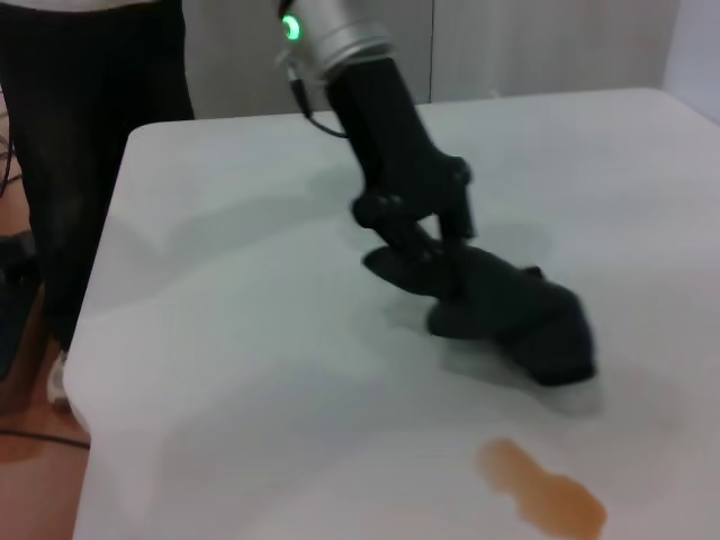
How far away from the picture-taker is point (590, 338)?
1.219ft

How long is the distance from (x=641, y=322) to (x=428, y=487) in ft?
0.638

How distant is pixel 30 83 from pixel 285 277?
0.856 meters

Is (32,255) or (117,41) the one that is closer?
(117,41)

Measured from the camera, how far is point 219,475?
346 millimetres

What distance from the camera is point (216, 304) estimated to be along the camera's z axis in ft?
1.508

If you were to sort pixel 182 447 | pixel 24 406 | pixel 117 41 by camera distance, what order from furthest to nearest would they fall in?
pixel 24 406, pixel 117 41, pixel 182 447

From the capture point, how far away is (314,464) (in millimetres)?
351

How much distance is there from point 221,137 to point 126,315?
27.2cm

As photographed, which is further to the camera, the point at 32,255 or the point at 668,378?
the point at 32,255

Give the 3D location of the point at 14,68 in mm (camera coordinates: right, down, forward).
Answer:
(-563, -325, 1095)

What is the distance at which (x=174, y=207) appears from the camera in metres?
0.562

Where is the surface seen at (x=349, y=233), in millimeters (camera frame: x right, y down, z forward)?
(-14, -30, 529)

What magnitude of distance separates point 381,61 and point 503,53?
3.469ft

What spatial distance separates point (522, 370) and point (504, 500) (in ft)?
0.306

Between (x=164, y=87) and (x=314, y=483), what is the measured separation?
1.091 m

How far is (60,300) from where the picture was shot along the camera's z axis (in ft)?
4.635

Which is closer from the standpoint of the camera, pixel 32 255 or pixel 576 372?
pixel 576 372

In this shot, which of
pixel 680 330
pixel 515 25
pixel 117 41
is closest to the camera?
pixel 680 330

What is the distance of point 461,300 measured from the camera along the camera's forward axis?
1.288 ft

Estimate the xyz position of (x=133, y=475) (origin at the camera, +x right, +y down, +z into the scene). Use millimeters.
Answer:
(-118, 103, 346)

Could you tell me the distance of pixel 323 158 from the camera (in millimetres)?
631

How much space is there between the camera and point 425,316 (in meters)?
0.447
